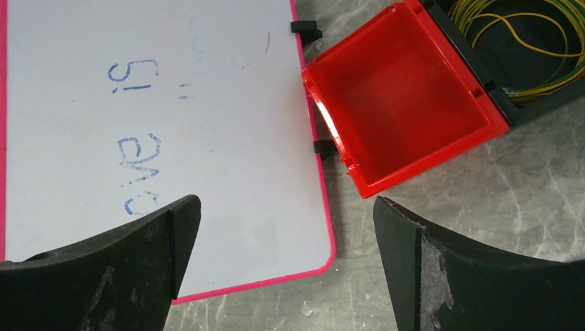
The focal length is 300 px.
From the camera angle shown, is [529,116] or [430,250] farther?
[529,116]

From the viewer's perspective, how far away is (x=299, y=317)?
0.342 m

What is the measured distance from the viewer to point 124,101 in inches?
11.67

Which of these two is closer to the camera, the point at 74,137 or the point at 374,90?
the point at 74,137

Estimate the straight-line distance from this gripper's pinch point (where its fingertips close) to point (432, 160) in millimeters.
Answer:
139

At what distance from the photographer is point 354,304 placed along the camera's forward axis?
0.316 meters

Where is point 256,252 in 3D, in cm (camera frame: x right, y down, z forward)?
(-4.1, 8.8, 29.8)

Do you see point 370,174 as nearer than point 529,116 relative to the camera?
No

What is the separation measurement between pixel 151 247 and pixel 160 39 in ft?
0.946

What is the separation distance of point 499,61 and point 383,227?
10.04 inches

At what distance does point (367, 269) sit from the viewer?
316mm

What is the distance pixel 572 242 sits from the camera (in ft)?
0.803

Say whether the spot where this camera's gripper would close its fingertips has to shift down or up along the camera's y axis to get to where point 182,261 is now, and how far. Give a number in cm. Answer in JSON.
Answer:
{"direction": "down", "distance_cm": 2.3}

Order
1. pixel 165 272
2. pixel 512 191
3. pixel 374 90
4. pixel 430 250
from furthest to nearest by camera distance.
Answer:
pixel 374 90, pixel 512 191, pixel 165 272, pixel 430 250

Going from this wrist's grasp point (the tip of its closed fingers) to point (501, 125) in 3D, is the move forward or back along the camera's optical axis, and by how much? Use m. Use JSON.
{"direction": "forward", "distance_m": 0.062}

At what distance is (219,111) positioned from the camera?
31.9 centimetres

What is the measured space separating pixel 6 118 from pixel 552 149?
489mm

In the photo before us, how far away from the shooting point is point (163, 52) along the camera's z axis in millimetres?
316

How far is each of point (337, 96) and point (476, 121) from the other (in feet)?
0.507

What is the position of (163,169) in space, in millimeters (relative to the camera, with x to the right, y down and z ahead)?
(-132, 5, 293)

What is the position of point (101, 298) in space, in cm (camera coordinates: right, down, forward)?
(-5.0, 3.4, 7.5)

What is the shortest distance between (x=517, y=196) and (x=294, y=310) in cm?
25.8

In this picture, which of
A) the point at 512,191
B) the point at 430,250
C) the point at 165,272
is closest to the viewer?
the point at 430,250

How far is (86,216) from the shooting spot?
269mm

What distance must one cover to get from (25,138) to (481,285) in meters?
0.356

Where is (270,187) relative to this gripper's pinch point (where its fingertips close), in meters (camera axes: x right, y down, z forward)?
(-0.023, 0.006, 0.165)

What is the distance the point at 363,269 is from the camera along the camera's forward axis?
1.044 feet
